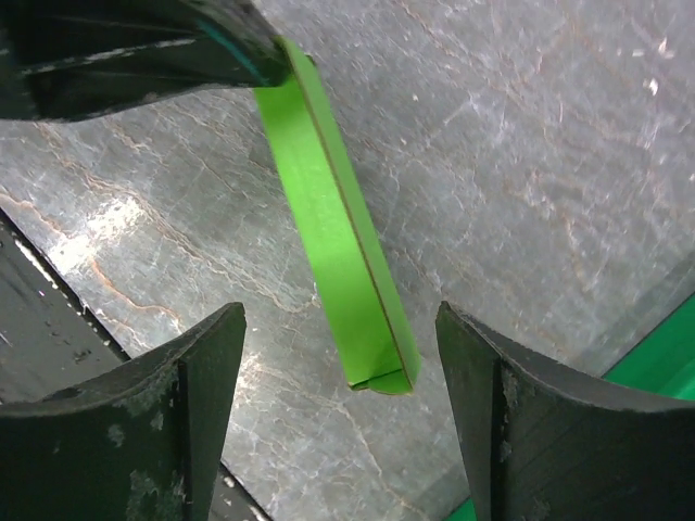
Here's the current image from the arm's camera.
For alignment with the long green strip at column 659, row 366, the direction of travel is right.
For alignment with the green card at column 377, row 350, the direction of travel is right.
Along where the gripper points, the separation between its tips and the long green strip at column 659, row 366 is 0.02 metres.
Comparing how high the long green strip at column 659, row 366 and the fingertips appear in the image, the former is lower.
